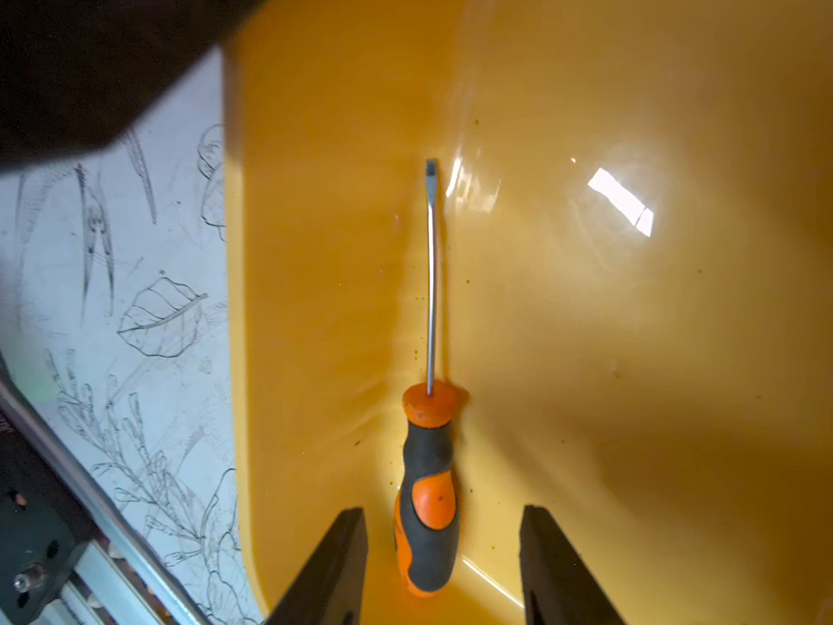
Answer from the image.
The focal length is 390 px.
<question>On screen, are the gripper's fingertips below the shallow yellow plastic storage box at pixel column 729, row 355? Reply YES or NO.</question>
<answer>YES.</answer>
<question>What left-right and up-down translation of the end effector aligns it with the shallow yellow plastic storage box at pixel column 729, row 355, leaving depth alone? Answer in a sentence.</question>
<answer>Jog 7.6 cm to the right and 3.1 cm up.</answer>
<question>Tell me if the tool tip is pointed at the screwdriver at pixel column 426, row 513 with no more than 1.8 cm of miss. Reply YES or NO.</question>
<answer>NO</answer>
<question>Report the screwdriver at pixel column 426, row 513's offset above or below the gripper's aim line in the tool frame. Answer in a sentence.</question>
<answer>The up/down move of the end effector in its own frame that lines it up with the screwdriver at pixel column 426, row 513 is 3.7 cm down.</answer>
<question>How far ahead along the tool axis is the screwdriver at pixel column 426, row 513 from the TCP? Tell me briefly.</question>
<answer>Approximately 3.4 cm.</answer>
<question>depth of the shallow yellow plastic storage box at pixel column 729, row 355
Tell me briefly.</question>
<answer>10.5 cm, roughly.</answer>
